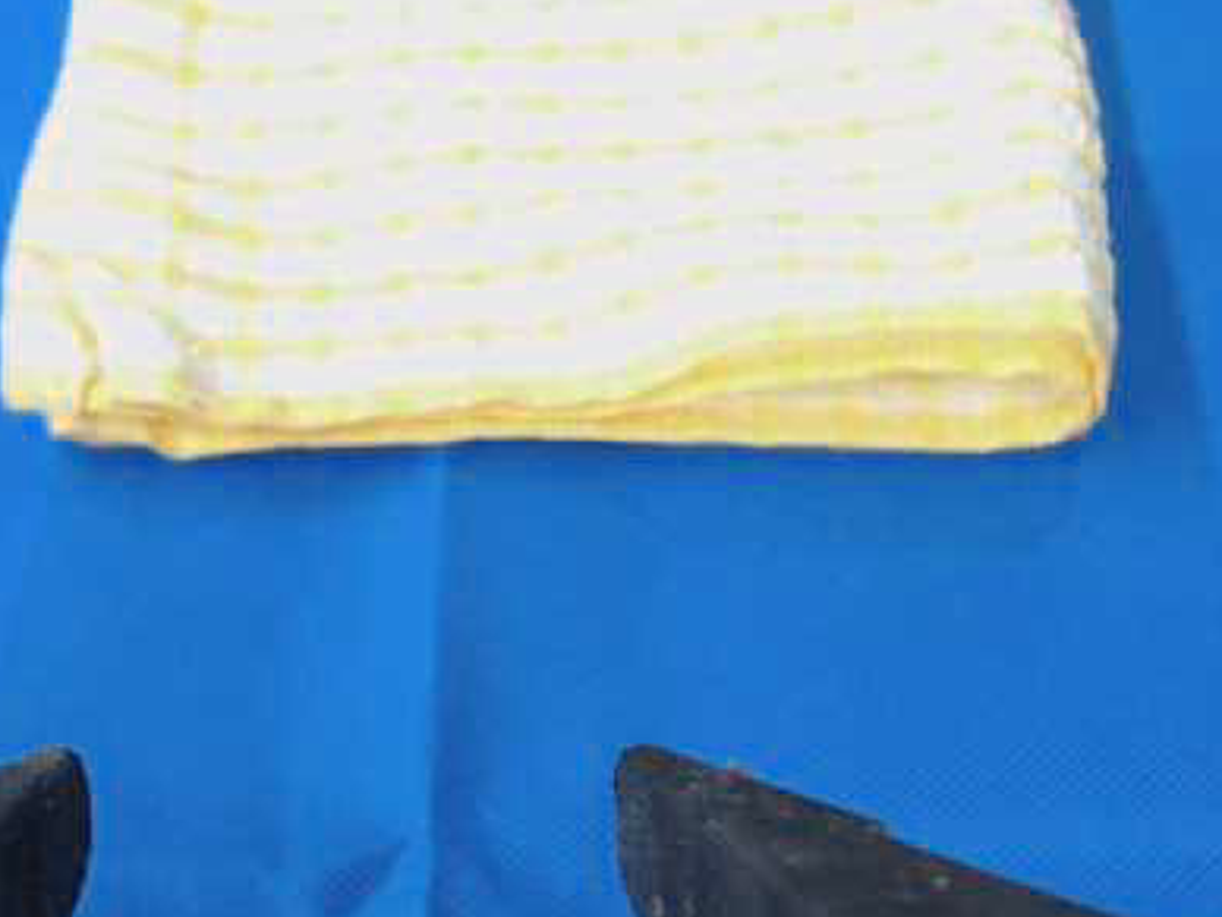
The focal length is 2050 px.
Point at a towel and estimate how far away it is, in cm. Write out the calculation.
Position in the image: (370, 190)
Opposite edges: (20, 196), (1100, 196)
Size in the image = 1100 − 20 = 1080 px
Physical size ≈ 17.9 cm
Distance = focal length × physical size ÷ size in the image = 2050 × 17.9 ÷ 1080 = 34.0 cm
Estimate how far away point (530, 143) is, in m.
0.353
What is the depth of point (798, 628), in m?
0.303
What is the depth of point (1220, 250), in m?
0.326
